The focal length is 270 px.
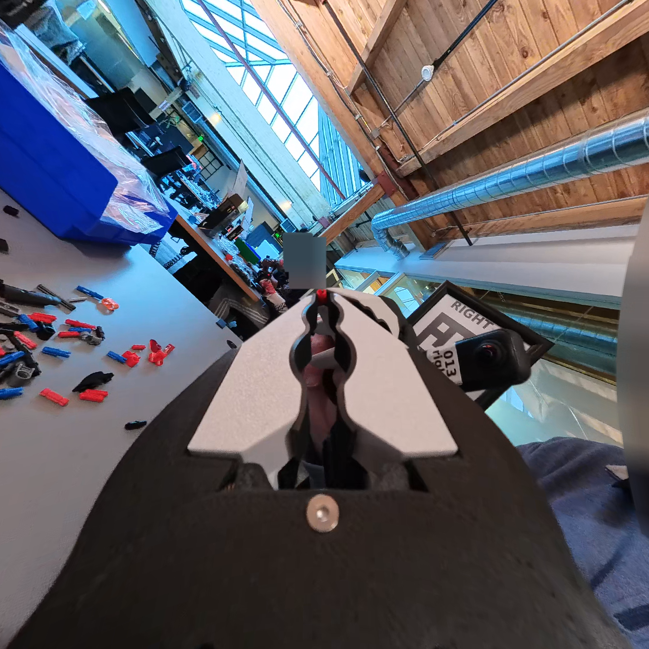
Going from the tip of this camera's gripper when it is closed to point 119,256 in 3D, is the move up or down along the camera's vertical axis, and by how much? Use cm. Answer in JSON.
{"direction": "up", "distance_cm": 9.1}

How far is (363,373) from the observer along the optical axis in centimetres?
8.4

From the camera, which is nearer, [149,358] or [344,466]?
[344,466]

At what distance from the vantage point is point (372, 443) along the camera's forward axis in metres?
0.066

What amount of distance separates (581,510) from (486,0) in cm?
336.1

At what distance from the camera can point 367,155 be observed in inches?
156.13

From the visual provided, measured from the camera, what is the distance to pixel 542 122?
2.344 meters

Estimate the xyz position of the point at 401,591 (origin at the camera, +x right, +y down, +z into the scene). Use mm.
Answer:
(11, 40, 41)

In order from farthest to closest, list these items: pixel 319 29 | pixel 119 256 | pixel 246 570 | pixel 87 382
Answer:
pixel 319 29 > pixel 119 256 > pixel 87 382 > pixel 246 570

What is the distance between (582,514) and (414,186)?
470.4 cm

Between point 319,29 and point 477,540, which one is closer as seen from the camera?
point 477,540

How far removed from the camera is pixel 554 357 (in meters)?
3.177

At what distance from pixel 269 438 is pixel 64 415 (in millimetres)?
201

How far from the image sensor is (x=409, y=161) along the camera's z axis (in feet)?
11.972

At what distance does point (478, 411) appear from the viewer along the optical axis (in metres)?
0.072

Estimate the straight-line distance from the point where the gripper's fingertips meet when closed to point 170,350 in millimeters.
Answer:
272

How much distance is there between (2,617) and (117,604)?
0.455 feet

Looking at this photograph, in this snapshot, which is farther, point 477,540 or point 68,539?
point 68,539

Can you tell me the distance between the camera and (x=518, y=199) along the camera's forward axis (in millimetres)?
3073

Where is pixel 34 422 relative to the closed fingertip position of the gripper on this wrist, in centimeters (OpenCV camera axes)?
(-17.5, 7.5, 1.3)

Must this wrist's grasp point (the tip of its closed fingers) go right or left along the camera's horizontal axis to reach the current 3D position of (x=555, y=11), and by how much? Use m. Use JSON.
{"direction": "right", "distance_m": 1.545}

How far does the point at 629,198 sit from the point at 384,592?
3.505 meters

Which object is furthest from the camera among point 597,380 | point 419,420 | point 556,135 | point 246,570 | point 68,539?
point 597,380

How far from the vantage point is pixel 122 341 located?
286 millimetres

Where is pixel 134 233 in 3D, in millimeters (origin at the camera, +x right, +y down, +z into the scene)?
(-286, -137, 410)

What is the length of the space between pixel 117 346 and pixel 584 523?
0.491m

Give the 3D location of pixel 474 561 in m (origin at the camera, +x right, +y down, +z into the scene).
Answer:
(0.024, 0.038, 0.043)
